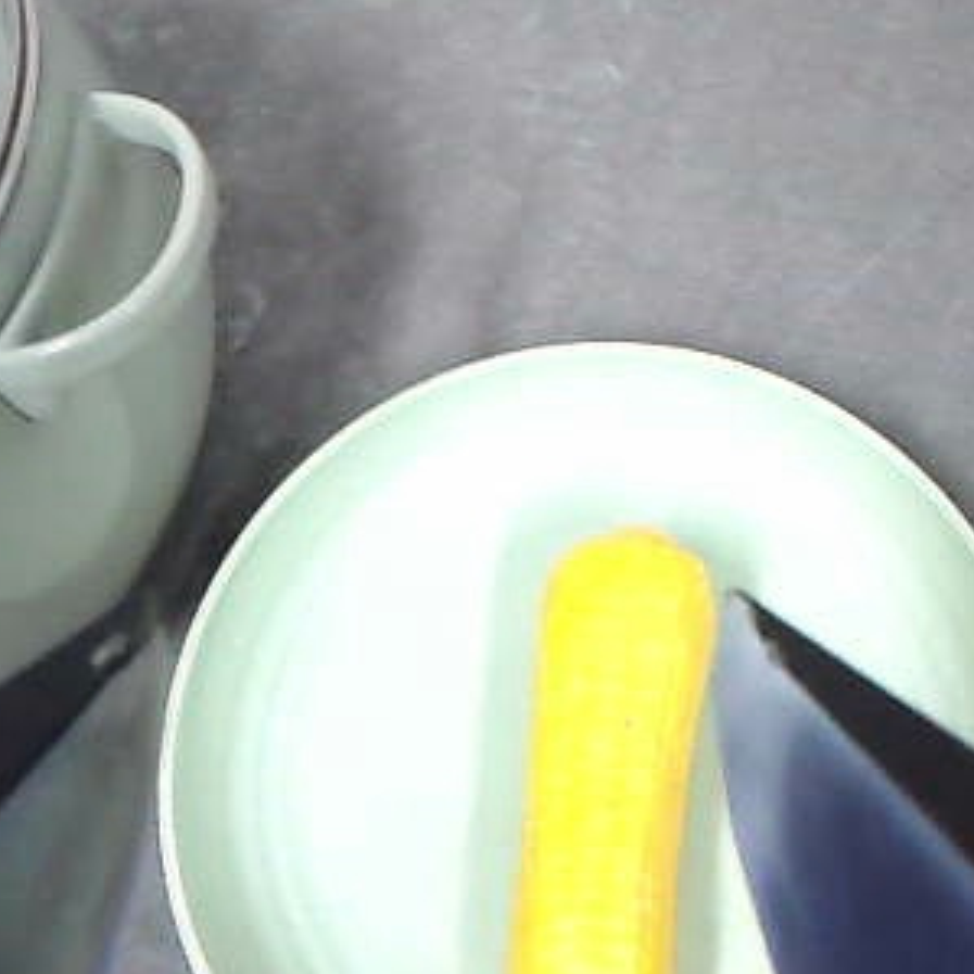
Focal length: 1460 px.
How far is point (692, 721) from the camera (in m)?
0.32
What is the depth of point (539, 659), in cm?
33.0
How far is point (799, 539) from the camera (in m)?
0.36
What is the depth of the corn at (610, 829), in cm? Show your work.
Physical size ~ 3.4 cm
Edges: (522, 819), (684, 838)
Apparent size = sqrt((684 - 522)**2 + (838 - 819)**2) = 163 px
Depth = focal length * physical size / apparent size = 1460 * 3.4 / 163 = 30.5 cm
